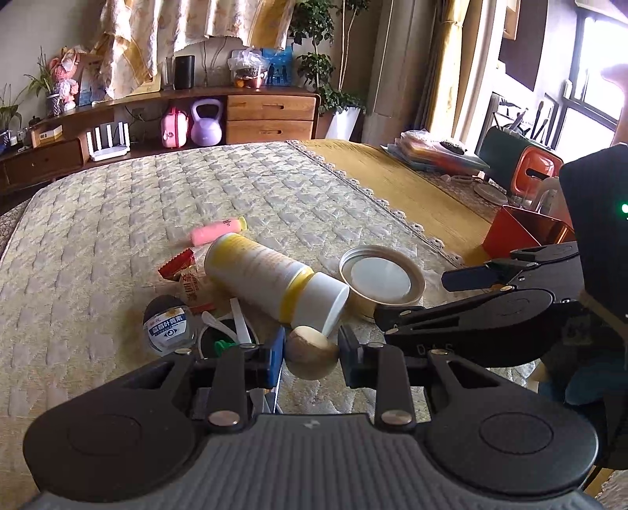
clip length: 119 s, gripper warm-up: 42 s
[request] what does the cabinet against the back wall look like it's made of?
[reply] brown wood
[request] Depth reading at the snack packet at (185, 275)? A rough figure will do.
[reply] 0.21 m
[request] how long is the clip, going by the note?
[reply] 119 seconds
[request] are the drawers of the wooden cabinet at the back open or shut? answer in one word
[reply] shut
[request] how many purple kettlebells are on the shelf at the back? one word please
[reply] one
